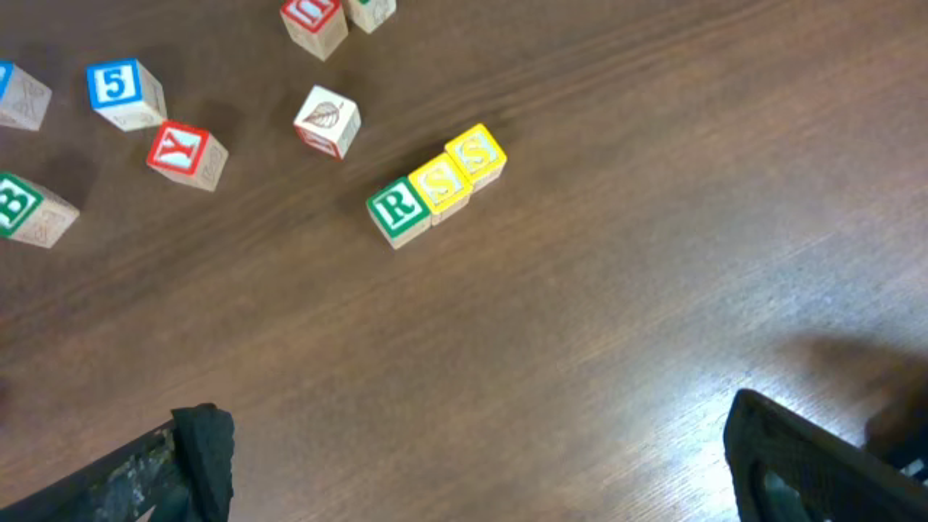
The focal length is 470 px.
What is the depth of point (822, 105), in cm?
36.6
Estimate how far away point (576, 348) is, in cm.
31.7
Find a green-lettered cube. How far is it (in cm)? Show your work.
Location: (400, 215)
Edge pixels: (379, 226), (421, 198)
Size in pixels = √((421 − 379)² + (226 − 198)²) = 50 px
True size ≈ 3.1 cm
Distance from the camera = focal length × true size / size in pixels = 470 × 3.1 / 50 = 29.1 cm
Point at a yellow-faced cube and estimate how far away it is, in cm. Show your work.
Location: (474, 151)
Edge pixels: (462, 133), (493, 179)
Size in pixels = √((493 − 462)² + (179 − 133)²) = 55 px
True size ≈ 3.5 cm
Distance from the camera = focal length × true size / size in pixels = 470 × 3.5 / 55 = 29.9 cm
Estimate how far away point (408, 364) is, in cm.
30.5
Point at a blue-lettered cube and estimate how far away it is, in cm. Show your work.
Location: (23, 93)
Edge pixels: (26, 74), (26, 129)
Size in pixels = 129 − 74 = 55 px
True size ≈ 3.4 cm
Distance from the camera = focal length × true size / size in pixels = 470 × 3.4 / 55 = 29.1 cm
